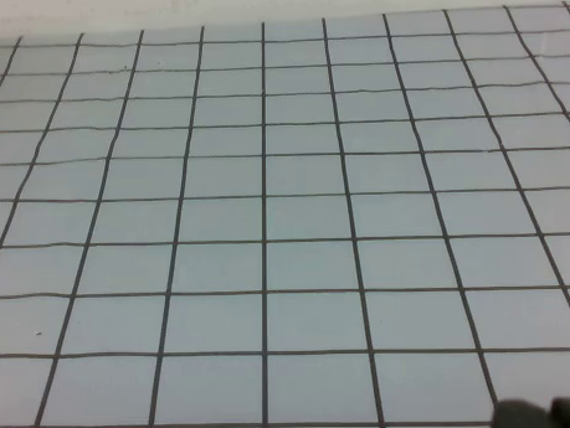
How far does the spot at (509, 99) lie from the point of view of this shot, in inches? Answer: Roughly 18.5 inches.
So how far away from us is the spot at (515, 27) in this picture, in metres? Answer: 0.541 metres.
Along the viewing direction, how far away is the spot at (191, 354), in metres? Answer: Close to 0.315 metres.
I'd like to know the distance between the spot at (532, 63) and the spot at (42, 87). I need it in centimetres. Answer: 31.5 centimetres or so.
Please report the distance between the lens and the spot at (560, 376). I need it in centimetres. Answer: The depth is 31.1 centimetres.
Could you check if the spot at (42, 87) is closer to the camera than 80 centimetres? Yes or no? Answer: Yes
